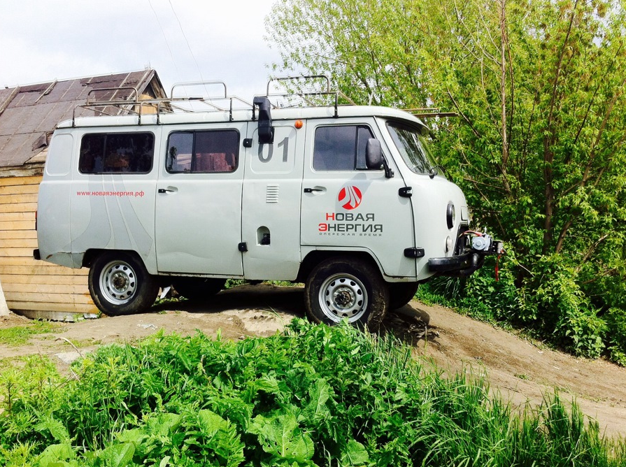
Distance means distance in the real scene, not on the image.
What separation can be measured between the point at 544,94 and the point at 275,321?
5638 mm

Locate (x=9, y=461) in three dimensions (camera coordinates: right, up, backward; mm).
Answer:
(-1667, -1254, -3264)

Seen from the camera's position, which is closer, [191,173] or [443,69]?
[191,173]

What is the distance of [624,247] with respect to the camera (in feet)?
31.6

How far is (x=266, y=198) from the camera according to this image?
23.4 feet

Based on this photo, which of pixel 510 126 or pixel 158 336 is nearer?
pixel 158 336

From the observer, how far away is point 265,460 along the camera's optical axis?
3507mm

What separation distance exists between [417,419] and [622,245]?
22.3 feet

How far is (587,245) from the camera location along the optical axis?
10008 mm

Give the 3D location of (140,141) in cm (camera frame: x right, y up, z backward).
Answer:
(-226, 121, -782)

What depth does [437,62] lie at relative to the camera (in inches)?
398

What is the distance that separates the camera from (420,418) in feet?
14.3

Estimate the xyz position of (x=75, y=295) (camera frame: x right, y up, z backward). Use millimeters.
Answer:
(-5090, -1328, -12777)

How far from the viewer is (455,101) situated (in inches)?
389

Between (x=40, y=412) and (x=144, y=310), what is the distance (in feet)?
14.0

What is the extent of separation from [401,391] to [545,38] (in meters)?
7.43

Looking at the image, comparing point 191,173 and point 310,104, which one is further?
point 310,104

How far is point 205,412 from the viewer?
358 centimetres

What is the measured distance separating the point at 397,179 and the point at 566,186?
4291mm

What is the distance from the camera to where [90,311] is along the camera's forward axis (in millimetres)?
12642

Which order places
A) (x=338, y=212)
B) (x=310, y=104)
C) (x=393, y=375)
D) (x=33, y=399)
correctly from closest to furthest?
(x=33, y=399) < (x=393, y=375) < (x=338, y=212) < (x=310, y=104)

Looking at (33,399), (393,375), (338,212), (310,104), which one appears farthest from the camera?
(310,104)

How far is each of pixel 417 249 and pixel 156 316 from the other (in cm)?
334
